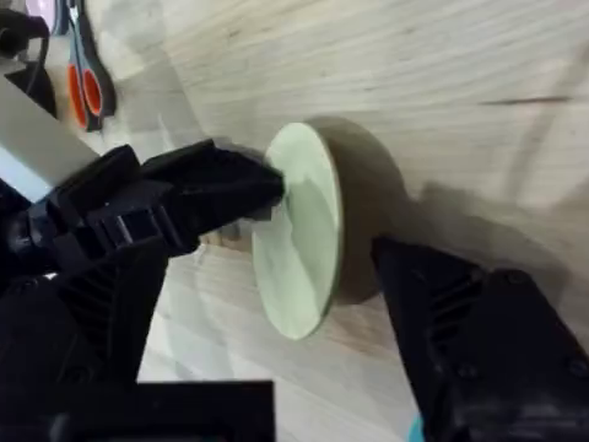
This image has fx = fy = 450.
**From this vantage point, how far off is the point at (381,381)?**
Estimated at 26.2 cm.

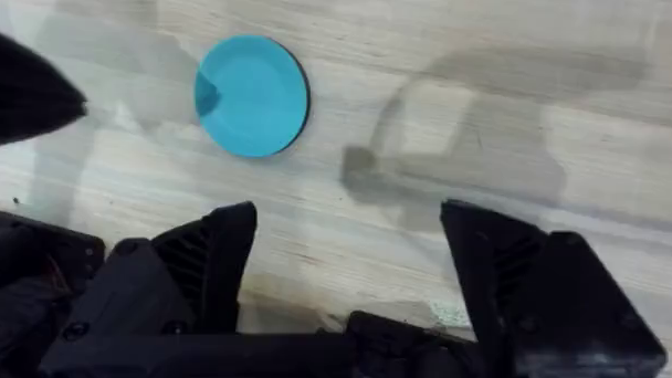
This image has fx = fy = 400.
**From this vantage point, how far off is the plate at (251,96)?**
Estimated at 39.2 cm.

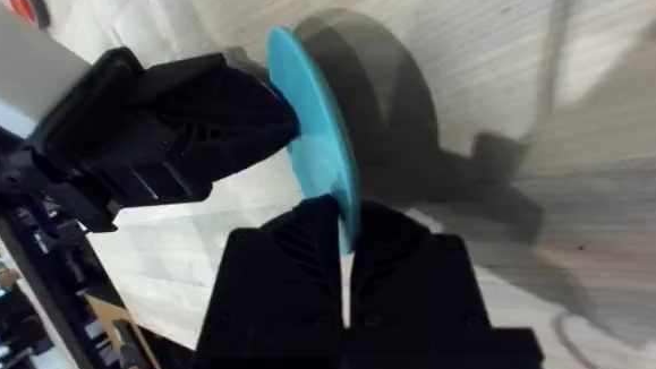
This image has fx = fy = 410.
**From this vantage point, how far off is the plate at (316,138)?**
Estimated at 21.0 cm.

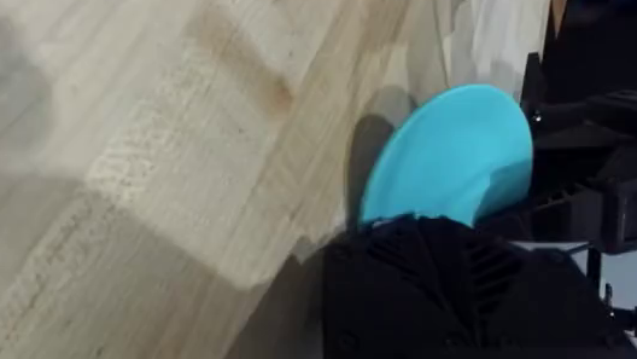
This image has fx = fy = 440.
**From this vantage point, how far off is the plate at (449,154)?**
Estimated at 20.5 cm.

